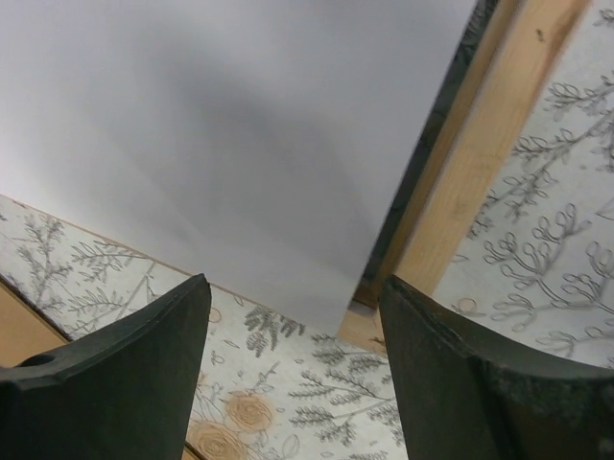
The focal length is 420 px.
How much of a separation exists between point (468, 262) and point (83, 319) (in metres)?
0.205

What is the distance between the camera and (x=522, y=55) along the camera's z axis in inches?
4.52

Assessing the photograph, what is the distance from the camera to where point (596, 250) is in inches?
5.89

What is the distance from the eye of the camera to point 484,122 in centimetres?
12.3

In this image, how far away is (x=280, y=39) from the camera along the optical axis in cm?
13.7

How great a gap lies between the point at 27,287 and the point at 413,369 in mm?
225

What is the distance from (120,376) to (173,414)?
0.037m

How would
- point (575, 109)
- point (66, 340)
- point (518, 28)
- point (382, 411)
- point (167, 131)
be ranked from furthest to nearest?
point (66, 340), point (382, 411), point (167, 131), point (575, 109), point (518, 28)

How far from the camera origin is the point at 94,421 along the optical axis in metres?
0.065

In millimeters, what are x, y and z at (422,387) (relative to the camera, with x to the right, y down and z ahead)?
(28, 38, 100)

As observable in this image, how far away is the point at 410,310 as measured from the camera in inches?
4.38

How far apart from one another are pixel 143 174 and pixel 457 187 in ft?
0.388

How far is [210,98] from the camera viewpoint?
0.149m

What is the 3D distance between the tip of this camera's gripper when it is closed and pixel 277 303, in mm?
21

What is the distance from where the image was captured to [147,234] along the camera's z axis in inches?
6.81

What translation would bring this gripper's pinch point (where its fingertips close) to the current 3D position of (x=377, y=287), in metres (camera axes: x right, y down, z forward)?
(0.032, 0.003, 0.013)

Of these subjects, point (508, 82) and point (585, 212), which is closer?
point (508, 82)

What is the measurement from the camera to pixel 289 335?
0.199 meters

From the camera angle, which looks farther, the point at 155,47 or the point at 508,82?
the point at 155,47

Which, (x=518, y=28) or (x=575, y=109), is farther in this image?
(x=575, y=109)

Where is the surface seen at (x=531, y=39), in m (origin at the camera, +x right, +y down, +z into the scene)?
(0.060, -0.051, 0.113)

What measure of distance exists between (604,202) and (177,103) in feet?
0.506

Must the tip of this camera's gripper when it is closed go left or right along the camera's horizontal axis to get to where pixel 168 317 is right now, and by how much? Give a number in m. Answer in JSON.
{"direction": "left", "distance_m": 0.030}

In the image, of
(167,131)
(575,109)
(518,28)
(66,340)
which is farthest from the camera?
(66,340)

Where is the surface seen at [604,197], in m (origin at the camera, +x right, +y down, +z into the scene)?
(0.101, -0.011, 0.142)

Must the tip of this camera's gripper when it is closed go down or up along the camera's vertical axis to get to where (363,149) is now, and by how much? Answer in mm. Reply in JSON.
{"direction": "up", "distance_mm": 48}

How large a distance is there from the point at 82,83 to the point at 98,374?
132 mm
